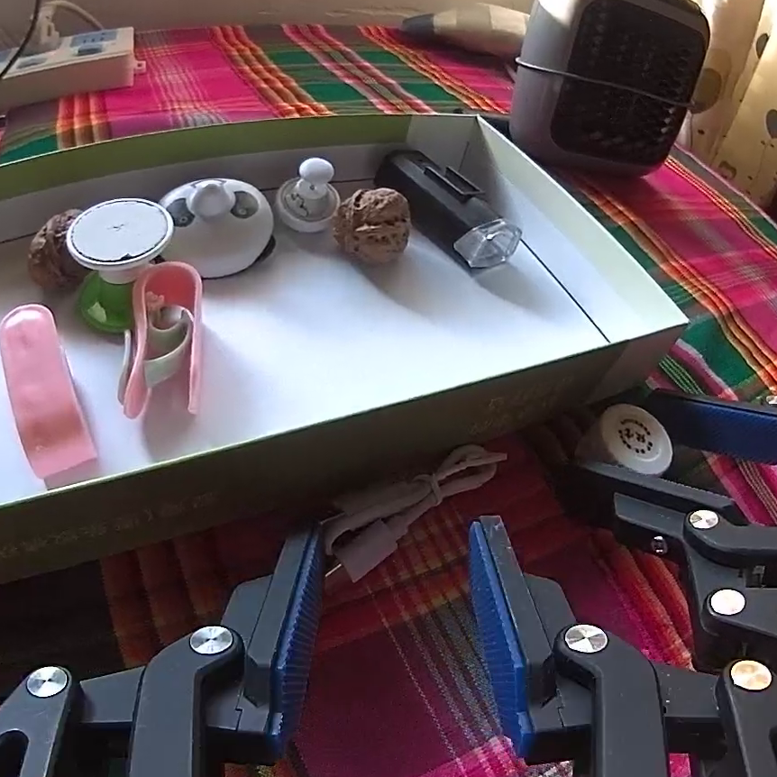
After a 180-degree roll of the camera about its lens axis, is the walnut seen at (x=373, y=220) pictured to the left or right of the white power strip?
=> left
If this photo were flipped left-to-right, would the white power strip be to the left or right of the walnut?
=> right
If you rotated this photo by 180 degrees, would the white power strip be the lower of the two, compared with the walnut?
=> yes
